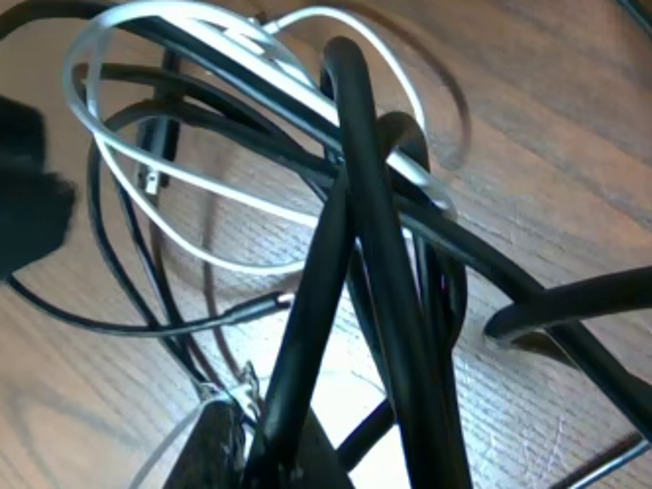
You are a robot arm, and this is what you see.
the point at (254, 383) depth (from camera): 27 cm.
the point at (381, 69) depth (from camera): 23 cm.
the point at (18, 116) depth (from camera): 14 cm.
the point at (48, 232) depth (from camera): 12 cm.
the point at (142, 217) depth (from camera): 28 cm.
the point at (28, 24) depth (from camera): 29 cm.
